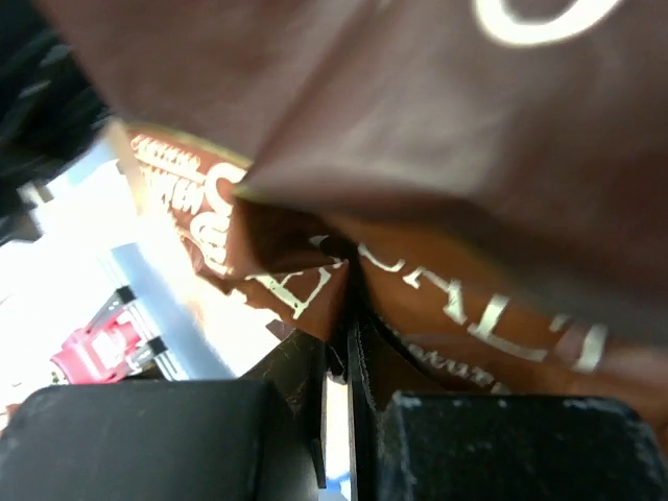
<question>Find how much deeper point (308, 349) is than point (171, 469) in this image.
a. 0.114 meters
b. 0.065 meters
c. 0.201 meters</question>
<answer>b</answer>
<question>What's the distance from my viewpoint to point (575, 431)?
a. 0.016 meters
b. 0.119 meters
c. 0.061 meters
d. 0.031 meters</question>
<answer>d</answer>
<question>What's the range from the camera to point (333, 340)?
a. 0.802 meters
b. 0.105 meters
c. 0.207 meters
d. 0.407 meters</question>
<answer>b</answer>
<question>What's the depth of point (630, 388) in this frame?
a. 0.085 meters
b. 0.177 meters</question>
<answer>a</answer>
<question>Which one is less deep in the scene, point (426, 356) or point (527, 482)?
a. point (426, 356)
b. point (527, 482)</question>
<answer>b</answer>
